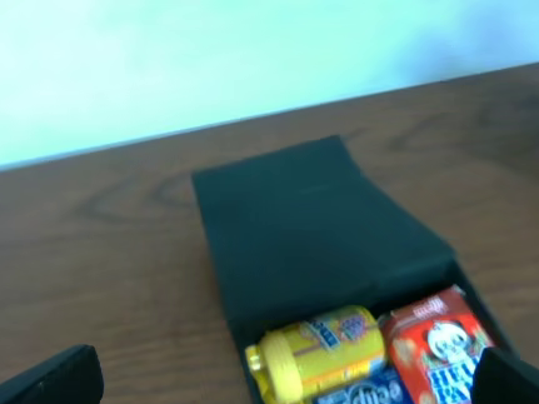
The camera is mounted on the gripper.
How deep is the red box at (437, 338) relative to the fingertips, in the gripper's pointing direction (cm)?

16.7

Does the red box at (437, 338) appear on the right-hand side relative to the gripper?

Yes.

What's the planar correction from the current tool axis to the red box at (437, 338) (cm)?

11.6 right, then 13.8 down

